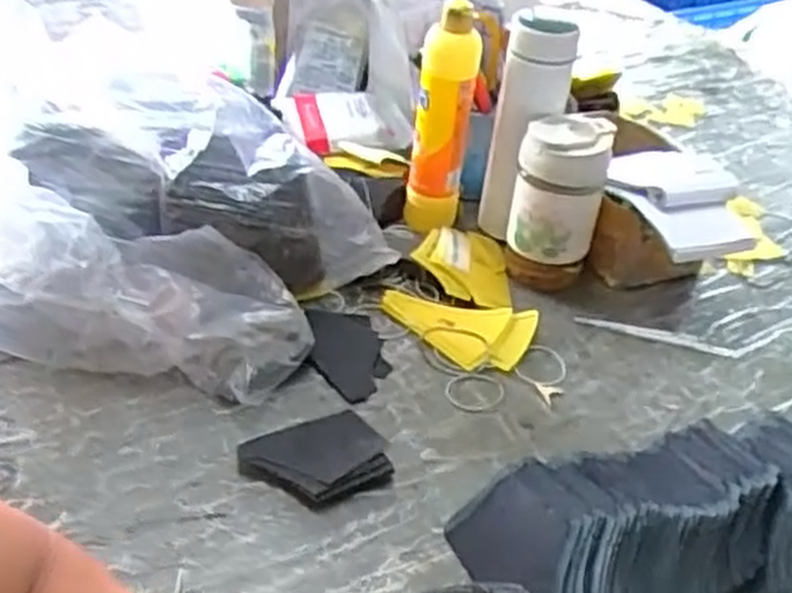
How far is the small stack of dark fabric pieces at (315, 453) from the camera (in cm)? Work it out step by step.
Opposite edges: (244, 474), (377, 432)
Physical size ≈ 10.3 cm
Size in the image = sqrt((377 - 244)^2 + (474 - 432)^2) = 139 px
Focal length ≈ 850 px
Depth = focal length * physical size / size in the image = 850 * 10.3 / 139 = 63.0 cm
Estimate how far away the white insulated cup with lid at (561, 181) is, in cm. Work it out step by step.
Opposite edges: (576, 114), (542, 264)
Physical size ≈ 14.3 cm
Size in the image = sqrt((576 - 542)^2 + (264 - 114)^2) = 154 px
Depth = focal length * physical size / size in the image = 850 * 14.3 / 154 = 78.9 cm
